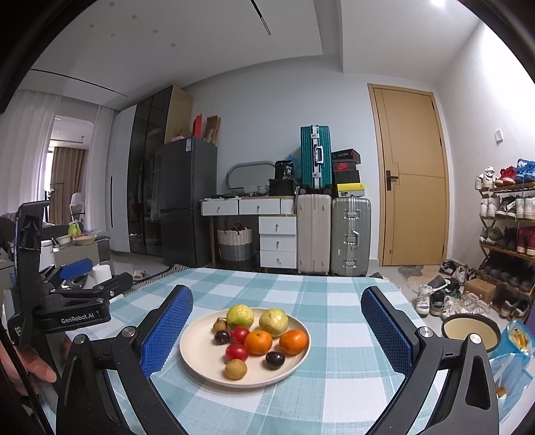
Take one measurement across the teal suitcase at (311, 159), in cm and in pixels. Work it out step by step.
True size: about 27.0 cm
Edges: (300, 160), (331, 159)
Size in the image = sqrt((331 - 300)^2 + (160 - 159)^2) = 31 px
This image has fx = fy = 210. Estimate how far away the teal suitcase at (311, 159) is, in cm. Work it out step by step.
Depth = focal length * true size / size in the image = 210 * 27.0 / 31 = 182.9 cm
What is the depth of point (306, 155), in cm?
174.1
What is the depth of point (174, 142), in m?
1.968
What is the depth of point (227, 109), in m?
2.305
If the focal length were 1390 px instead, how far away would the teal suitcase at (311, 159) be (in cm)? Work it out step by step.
Depth = focal length * true size / size in the image = 1390 * 27.0 / 31 = 1210.6 cm
